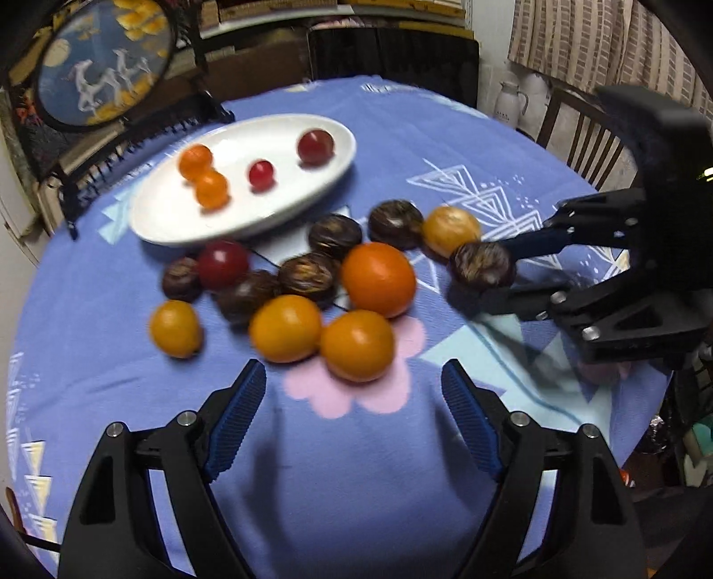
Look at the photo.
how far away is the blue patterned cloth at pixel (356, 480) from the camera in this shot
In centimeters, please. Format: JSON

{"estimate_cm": 11.0}

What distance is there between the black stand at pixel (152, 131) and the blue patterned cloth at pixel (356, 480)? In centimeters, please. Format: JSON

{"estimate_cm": 61.8}

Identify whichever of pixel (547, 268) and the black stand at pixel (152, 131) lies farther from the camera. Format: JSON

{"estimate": "black stand at pixel (152, 131)"}

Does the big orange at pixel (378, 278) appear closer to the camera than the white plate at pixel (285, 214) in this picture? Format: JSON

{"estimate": true}

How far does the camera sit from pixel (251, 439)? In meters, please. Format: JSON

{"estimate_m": 0.124}

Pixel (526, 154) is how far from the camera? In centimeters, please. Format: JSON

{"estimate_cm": 30.4}

